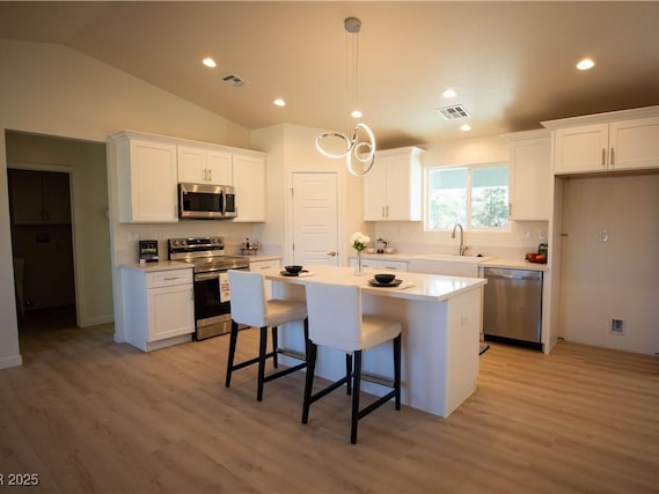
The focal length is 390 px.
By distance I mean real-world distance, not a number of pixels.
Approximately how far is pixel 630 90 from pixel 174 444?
15.2ft

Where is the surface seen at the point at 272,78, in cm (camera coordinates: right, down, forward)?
(-61, -183, 428)

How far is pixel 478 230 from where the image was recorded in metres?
5.09

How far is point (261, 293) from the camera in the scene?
9.99 feet

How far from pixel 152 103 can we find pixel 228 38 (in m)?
1.78

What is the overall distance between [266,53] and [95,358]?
3.54m

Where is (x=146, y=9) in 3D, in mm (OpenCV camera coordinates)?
(-1565, -2037, 3423)

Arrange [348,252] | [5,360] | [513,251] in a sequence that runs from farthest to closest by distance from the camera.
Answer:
[348,252] → [513,251] → [5,360]

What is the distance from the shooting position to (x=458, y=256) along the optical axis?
513 cm

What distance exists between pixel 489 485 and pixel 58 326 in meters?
5.60

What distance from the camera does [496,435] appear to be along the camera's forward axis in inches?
98.3

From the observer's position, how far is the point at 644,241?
12.8 feet

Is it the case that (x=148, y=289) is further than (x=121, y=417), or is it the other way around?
(x=148, y=289)

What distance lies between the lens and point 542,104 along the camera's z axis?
395cm

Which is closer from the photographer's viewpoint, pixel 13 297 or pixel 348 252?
pixel 13 297

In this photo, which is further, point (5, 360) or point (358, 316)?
point (5, 360)

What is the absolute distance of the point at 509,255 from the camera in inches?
190

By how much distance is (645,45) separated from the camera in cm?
284

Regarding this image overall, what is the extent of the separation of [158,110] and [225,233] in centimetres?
179

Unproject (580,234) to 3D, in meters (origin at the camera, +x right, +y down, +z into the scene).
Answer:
(2.80, -0.14, 4.26)

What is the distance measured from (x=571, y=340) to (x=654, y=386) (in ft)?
4.09

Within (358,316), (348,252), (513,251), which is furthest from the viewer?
(348,252)

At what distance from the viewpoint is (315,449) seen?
2.41m
